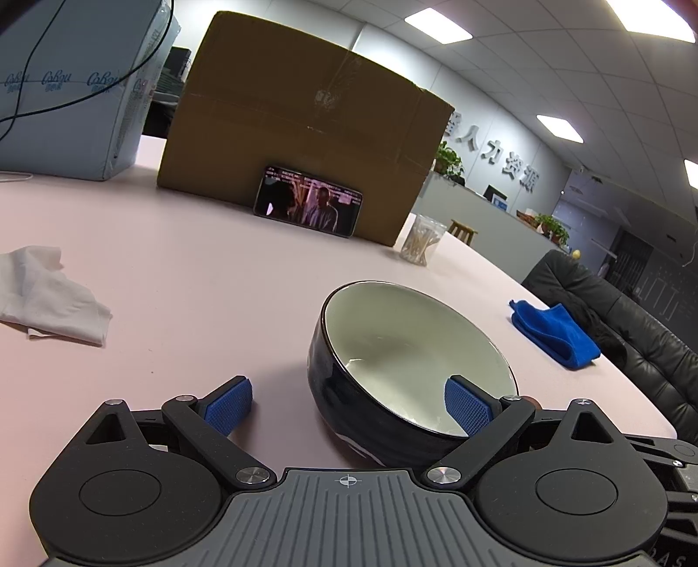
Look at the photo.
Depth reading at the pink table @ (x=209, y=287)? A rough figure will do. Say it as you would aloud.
Twenty-four centimetres
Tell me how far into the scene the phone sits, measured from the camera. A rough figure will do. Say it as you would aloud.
Forty-eight centimetres
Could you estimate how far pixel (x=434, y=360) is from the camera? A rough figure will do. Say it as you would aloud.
Twenty centimetres
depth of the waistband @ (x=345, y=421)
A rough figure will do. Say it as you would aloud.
Not in this picture
